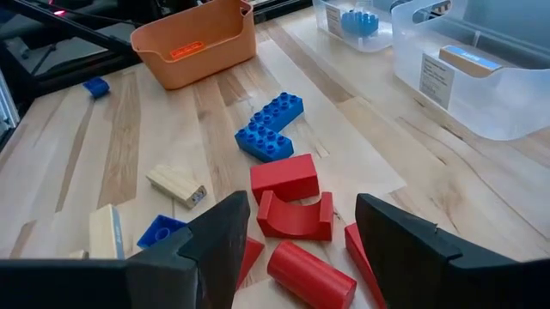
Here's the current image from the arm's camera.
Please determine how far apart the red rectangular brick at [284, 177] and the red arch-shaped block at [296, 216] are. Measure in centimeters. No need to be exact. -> ~4 cm
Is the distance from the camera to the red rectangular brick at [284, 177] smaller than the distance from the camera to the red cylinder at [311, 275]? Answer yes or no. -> no
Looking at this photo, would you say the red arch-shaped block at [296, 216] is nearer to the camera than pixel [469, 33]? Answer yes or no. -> yes
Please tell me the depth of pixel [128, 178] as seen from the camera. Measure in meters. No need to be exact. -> ~0.34 m
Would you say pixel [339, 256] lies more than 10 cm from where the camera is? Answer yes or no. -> yes
